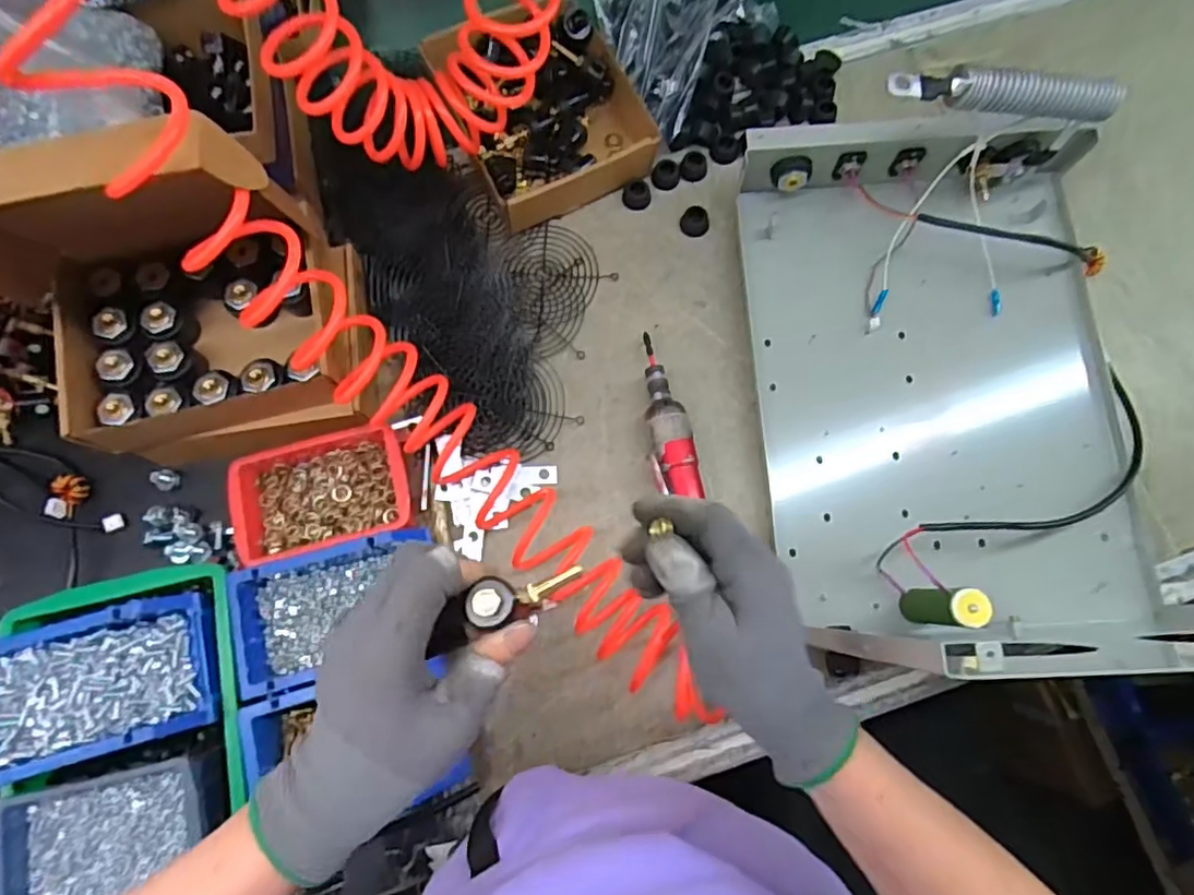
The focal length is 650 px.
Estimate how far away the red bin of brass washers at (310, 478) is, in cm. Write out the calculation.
Edges: (229, 517), (406, 470)
Actual size ≈ 16.5 cm
Size in pixels = √((406 - 229)² + (517 - 470)²) = 183 px
Depth = focal length · actual size / size in pixels = 650 · 16.5 / 183 = 58.6 cm
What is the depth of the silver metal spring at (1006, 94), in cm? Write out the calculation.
Edges: (887, 80), (1122, 103)
Actual size ≈ 19.0 cm
Size in pixels = √((1122 - 887)² + (103 - 80)²) = 236 px
Depth = focal length · actual size / size in pixels = 650 · 19.0 / 236 = 52.3 cm
